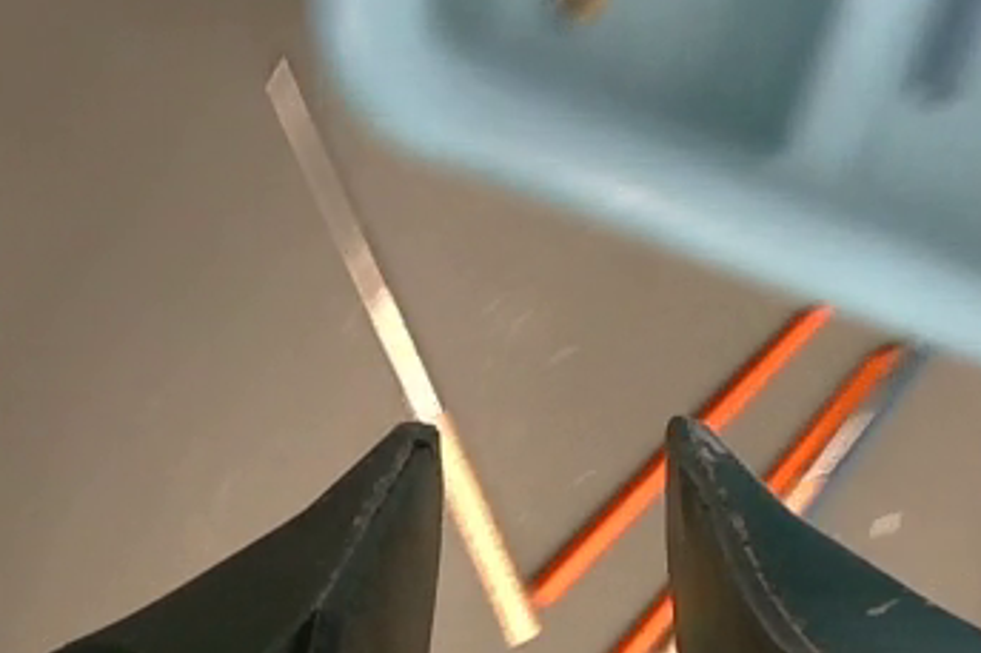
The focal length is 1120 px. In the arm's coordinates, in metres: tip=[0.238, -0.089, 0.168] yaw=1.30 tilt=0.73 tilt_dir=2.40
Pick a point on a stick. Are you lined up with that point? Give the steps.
Stick: pixel (386, 315)
Going straight down, the gripper lands at: (330, 248)
Gap right in the image ≈ 0.015 m
Gap up in the image ≈ -0.020 m
Image right, in the arm's axes = (cos(yaw), sin(yaw)) = (cos(1.30), sin(1.30)) = (0.267, 0.964)
Image up, in the arm's axes = (-sin(yaw), cos(yaw)) = (-0.964, 0.267)
Move = gap right × image right + gap up × image up = 0.015 × (0.267, 0.964) + (-0.020) × (-0.964, 0.267) = (0.023, 0.009) m
Target = tip + move = (0.238, -0.089) + (0.023, 0.009) = (0.261, -0.080) m
Distance to move = √(0.023² + 0.009²) = 0.025 m
Lined up (within 0.02 m)? 0.025 ≥ 0.02, so no
